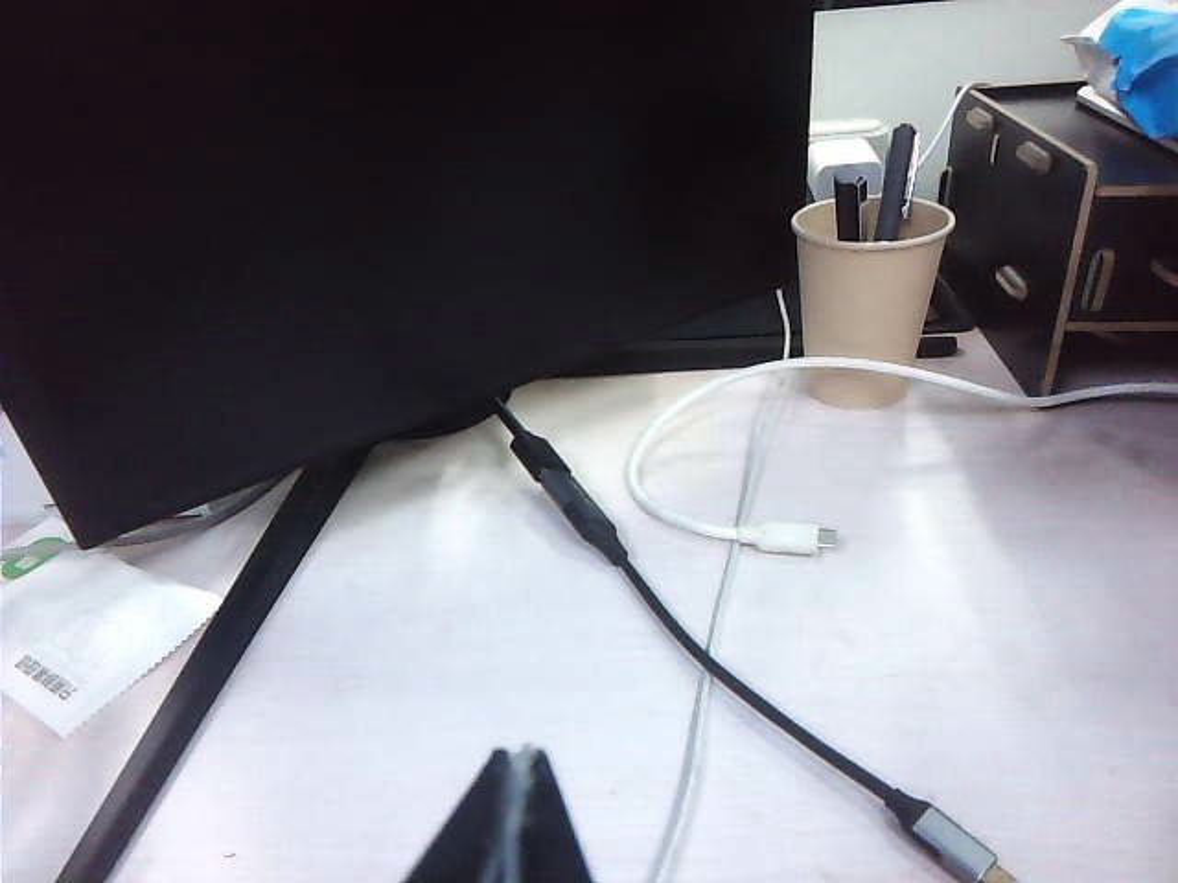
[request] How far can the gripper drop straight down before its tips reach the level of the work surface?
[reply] around 0.146 metres
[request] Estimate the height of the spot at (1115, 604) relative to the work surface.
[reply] around 0.000 metres
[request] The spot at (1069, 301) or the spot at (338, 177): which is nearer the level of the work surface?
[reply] the spot at (1069, 301)
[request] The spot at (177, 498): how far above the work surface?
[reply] around 0.051 metres
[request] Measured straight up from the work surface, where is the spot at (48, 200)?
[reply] around 0.168 metres
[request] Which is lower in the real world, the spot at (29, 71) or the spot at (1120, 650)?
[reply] the spot at (1120, 650)
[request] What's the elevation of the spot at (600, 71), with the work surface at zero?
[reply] around 0.174 metres
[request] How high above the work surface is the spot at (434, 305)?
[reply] around 0.097 metres
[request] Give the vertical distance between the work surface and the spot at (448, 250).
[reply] around 0.119 metres
